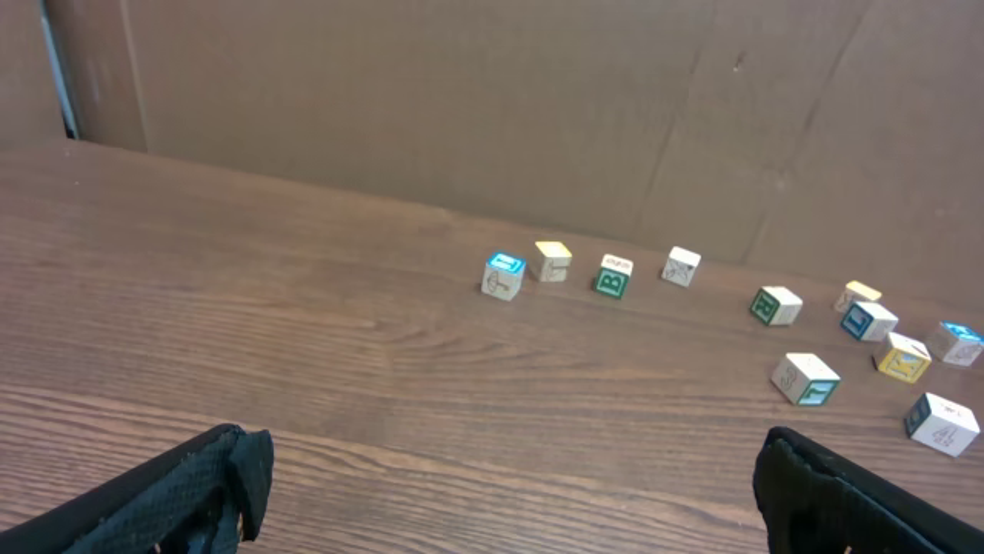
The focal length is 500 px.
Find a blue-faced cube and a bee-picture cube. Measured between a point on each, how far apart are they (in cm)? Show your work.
Blue-faced cube: pixel (804, 377), depth ≈ 39.3 cm
Bee-picture cube: pixel (903, 359), depth ≈ 45.6 cm
Difference across the image ≈ 13.2 cm
Depth difference = 45.6 − 39.3 = 6.3 cm
Straight-line distance = √(difference across the image² + depth difference²) = √(13.2² + 6.3²) = 14.6 cm
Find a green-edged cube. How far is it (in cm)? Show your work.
Pixel: (617, 266)
Opposite edges: (607, 295), (619, 259)
Size in the image = √((619 − 607)² + (295 − 259)²) = 38 px
Physical size ≈ 3.7 cm
Depth = focal length × physical size / size in the image = 500 × 3.7 / 38 = 48.7 cm
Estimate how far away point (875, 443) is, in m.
0.379
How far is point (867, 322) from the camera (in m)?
0.508
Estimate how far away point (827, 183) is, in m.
0.583
